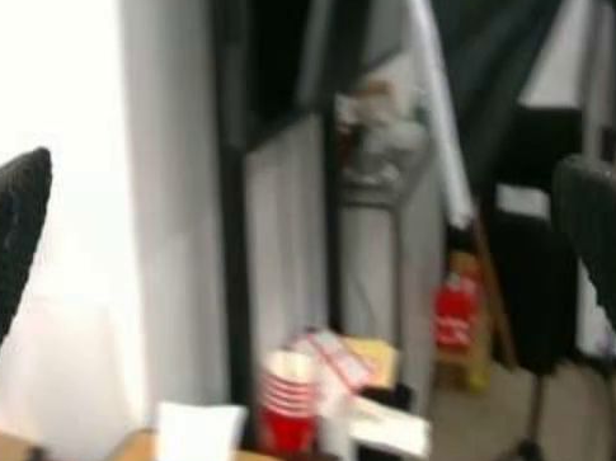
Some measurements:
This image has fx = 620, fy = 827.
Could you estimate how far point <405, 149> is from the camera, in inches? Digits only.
80.7

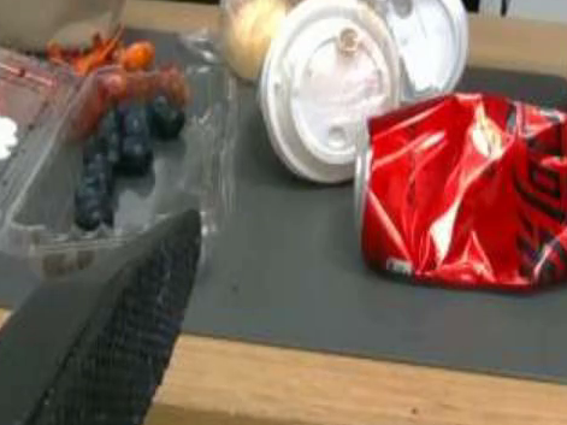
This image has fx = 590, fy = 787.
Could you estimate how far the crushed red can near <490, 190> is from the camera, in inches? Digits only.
11.5

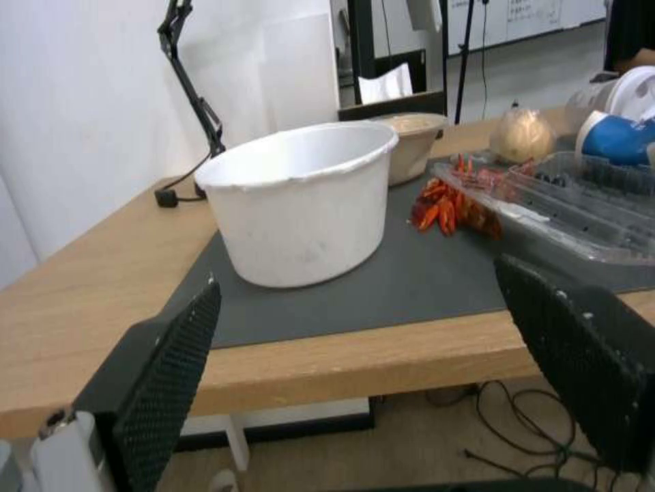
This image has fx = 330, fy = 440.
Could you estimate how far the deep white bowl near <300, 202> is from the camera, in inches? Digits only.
11.6

